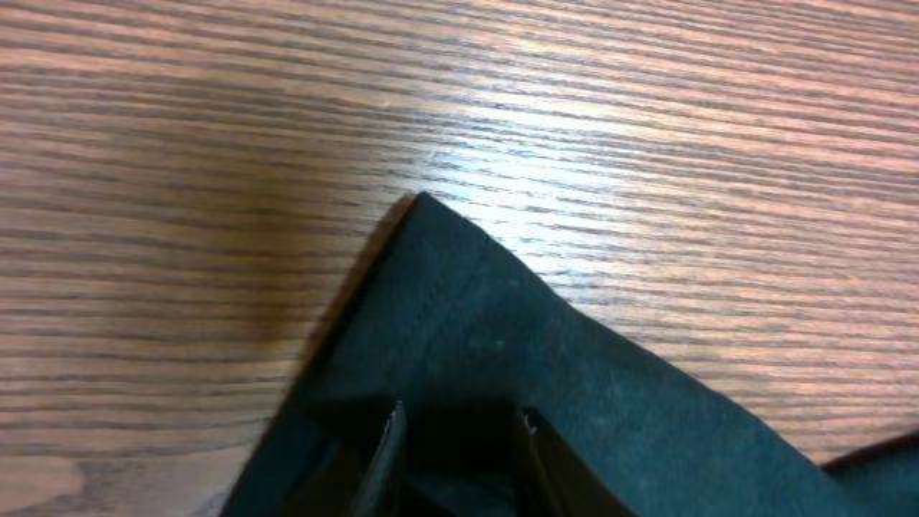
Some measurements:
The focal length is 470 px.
<question>Still short of the black garment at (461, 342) after the jaws advance 1 centimetre straight ahead? True or false?</question>
<answer>true</answer>
<question>teleop check: sideways distance from claw to the black garment?</question>
<answer>0.1 centimetres to the right</answer>
